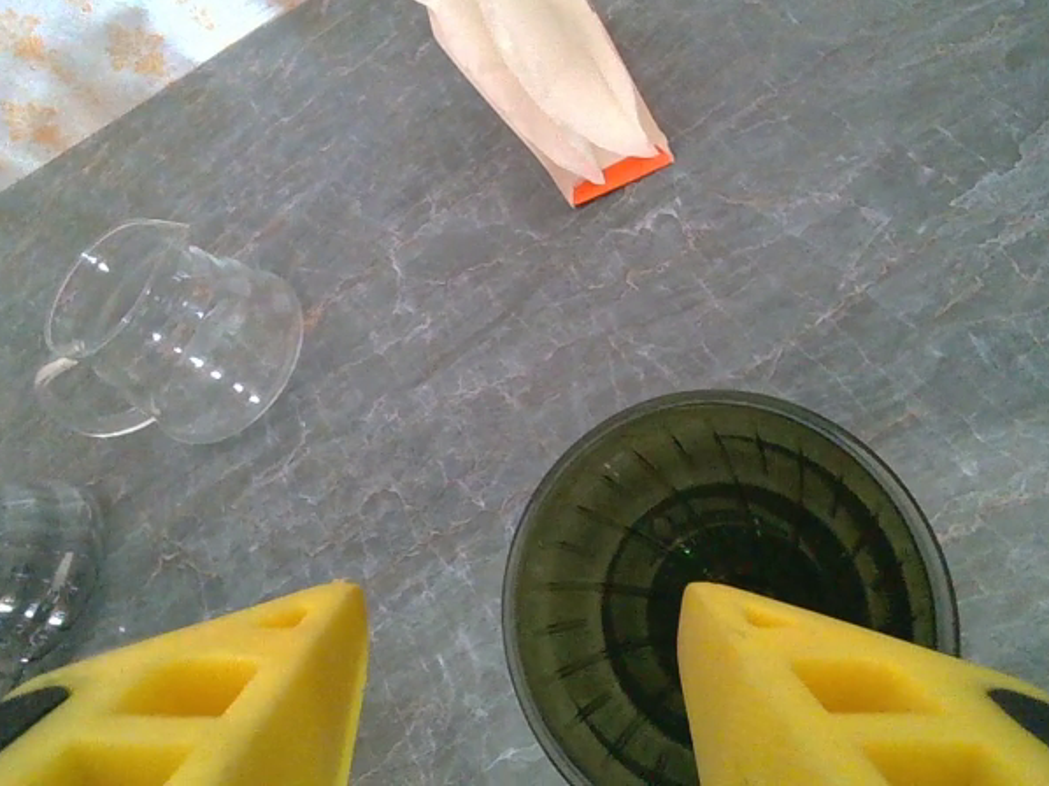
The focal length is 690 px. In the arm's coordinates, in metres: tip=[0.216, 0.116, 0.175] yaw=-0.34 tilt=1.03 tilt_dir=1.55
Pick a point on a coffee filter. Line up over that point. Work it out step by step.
Coffee filter: at (541, 50)
Going straight down, the gripper lands at: (760, 678)
Error right in the image ≈ -0.037 m
Error up in the image ≈ 0.238 m
Image right, in the arm's axes = (cos(yaw), sin(yaw)) = (cos(-0.34), sin(-0.34)) = (0.943, -0.333)
Image up, in the arm's axes = (-sin(yaw), cos(yaw)) = (0.333, 0.943)
Move = error right * image right + error up * image up = -0.037 * (0.943, -0.333) + 0.238 * (0.333, 0.943) = (0.044, 0.237) m
New position = tip + move = (0.216, 0.116) + (0.044, 0.237) = (0.260, 0.353) m
Distance to move = sqrt(0.044^2 + 0.237^2) = 0.241 m
Lined up before moving (within 0.02 m)? 0.241 >= 0.02, so no
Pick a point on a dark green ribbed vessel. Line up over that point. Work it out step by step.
Dark green ribbed vessel: at (777, 472)
Going straight down, the gripper lands at: (760, 678)
Error right in the image ≈ 0.025 m
Error up in the image ≈ 0.047 m
Image right, in the arm's axes = (cos(yaw), sin(yaw)) = (cos(-0.34), sin(-0.34)) = (0.943, -0.333)
Image up, in the arm's axes = (-sin(yaw), cos(yaw)) = (0.333, 0.943)
Move = error right * image right + error up * image up = 0.025 * (0.943, -0.333) + 0.047 * (0.333, 0.943) = (0.039, 0.036) m
New position = tip + move = (0.216, 0.116) + (0.039, 0.036) = (0.255, 0.152) m
Distance to move = sqrt(0.039^2 + 0.036^2) = 0.053 m
Lined up before moving (within 0.02 m)? 0.053 >= 0.02, so no
